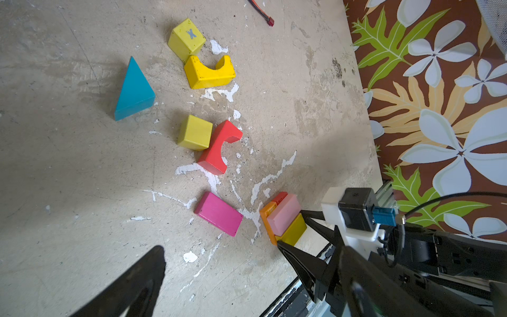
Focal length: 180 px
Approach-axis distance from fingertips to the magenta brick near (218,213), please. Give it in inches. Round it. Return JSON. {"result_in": 4}
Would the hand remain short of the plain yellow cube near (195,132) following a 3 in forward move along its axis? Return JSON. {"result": true}
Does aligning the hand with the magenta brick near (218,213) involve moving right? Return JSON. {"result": false}
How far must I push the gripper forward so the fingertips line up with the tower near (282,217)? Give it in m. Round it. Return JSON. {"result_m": 0.14}
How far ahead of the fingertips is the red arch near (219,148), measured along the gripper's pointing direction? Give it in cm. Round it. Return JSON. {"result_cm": 14}
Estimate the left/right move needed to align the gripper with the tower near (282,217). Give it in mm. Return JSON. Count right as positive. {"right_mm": 49}
